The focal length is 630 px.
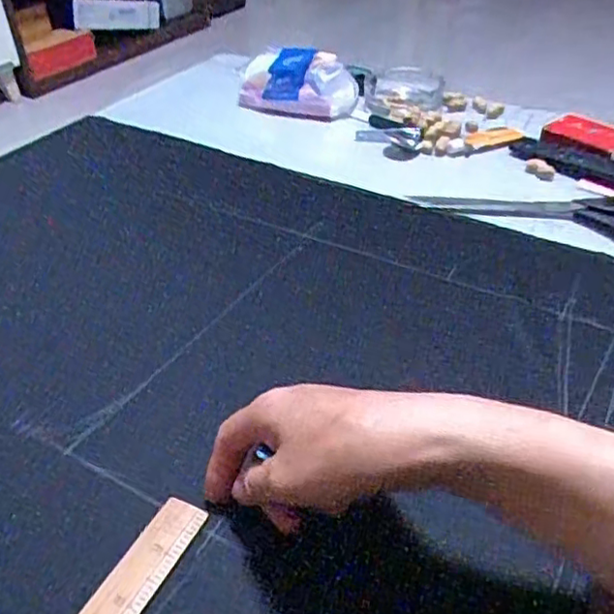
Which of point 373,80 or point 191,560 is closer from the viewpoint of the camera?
point 191,560

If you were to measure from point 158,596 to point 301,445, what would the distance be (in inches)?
5.04

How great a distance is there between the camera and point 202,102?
95.8cm

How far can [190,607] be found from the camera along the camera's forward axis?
0.334 meters

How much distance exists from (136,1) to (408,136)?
190.4 centimetres

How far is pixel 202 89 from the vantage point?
94.8cm

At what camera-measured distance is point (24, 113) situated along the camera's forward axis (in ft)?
6.164

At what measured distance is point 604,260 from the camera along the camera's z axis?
57.7 centimetres

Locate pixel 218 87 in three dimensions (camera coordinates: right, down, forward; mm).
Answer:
(-131, -324, 930)

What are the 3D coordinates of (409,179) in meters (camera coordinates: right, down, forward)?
(0.124, -0.155, 0.768)

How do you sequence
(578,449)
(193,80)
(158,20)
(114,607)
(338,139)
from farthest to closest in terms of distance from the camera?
1. (158,20)
2. (193,80)
3. (338,139)
4. (114,607)
5. (578,449)

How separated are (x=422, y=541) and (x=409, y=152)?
1.603 ft

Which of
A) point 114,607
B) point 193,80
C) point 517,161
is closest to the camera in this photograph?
point 114,607

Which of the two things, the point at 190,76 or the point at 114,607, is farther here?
the point at 190,76

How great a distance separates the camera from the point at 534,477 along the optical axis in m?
0.259

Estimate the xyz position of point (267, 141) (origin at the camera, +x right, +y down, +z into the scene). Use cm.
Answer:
(-5.5, -23.1, 88.1)

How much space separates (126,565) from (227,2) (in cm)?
232.7

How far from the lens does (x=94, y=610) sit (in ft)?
1.088

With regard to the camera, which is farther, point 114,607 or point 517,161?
point 517,161

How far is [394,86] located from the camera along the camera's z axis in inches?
32.52

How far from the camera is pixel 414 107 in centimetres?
77.6

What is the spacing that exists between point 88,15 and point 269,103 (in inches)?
73.56

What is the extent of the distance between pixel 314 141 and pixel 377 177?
99 millimetres
